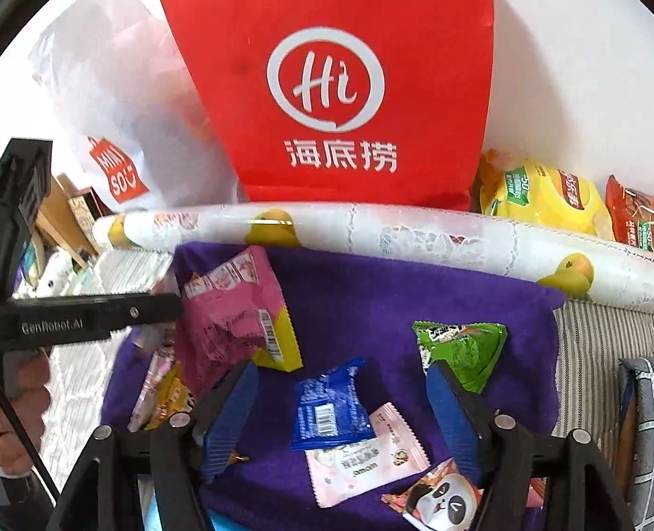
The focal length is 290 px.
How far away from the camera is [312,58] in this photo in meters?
0.15

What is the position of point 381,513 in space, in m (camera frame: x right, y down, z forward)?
(0.033, 0.158, 0.131)

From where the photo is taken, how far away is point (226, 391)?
8.5 centimetres

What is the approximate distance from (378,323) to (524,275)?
121 millimetres

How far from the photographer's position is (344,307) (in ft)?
0.76

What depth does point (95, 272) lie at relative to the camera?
0.35m

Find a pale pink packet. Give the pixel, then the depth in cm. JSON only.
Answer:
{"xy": [364, 456], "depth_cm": 14.6}

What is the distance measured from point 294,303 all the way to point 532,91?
0.33 metres

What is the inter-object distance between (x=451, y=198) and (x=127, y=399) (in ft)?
1.07

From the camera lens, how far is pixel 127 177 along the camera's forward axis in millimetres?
262

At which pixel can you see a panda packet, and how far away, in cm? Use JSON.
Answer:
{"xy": [439, 498], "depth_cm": 10.6}

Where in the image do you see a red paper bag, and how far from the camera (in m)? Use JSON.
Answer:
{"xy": [337, 87], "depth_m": 0.170}

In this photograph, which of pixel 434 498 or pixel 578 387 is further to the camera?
pixel 578 387

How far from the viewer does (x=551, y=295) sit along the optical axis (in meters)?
0.16

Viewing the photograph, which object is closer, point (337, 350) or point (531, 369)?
point (531, 369)

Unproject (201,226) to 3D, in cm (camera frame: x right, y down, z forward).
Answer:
(-11.9, -3.9, 25.4)

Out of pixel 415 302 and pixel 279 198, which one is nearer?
pixel 415 302

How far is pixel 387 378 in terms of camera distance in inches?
7.56

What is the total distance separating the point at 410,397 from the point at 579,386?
15.2 centimetres

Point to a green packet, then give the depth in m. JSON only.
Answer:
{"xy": [463, 344], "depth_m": 0.140}

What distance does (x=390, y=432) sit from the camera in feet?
0.51

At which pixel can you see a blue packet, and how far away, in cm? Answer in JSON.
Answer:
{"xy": [328, 410], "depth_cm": 16.4}
